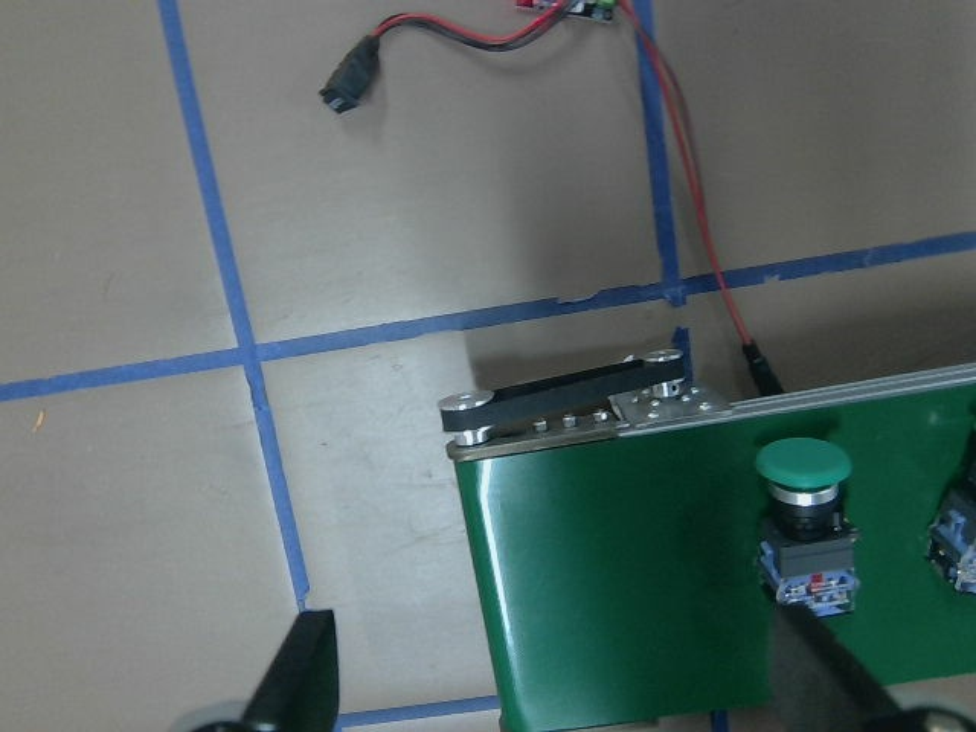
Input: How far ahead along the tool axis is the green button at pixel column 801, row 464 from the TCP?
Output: approximately 15.1 centimetres
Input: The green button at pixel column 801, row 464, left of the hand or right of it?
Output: right
